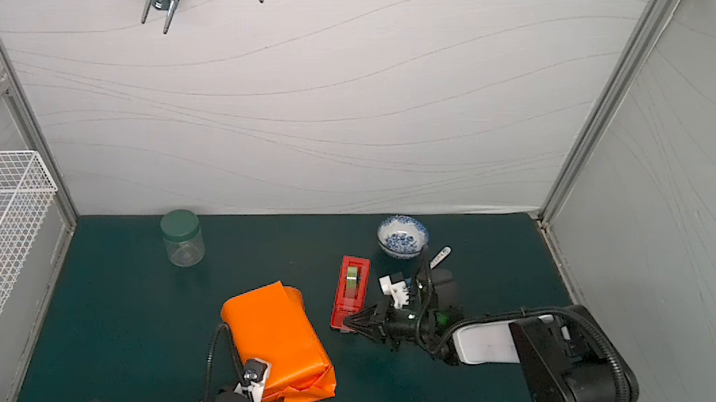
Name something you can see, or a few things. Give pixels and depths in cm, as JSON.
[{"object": "blue white ceramic bowl", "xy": [400, 237], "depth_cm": 118.3}, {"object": "green lid glass jar", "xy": [181, 229], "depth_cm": 107.7}]
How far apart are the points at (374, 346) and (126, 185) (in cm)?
70.0
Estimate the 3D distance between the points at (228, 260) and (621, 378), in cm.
81.5
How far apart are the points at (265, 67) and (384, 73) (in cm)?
23.4
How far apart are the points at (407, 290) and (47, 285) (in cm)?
82.2
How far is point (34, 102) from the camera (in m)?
1.03
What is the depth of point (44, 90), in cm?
100.8
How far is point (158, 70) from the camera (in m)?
0.98
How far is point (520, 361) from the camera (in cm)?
59.6
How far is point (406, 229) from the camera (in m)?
1.18
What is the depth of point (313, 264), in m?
1.14
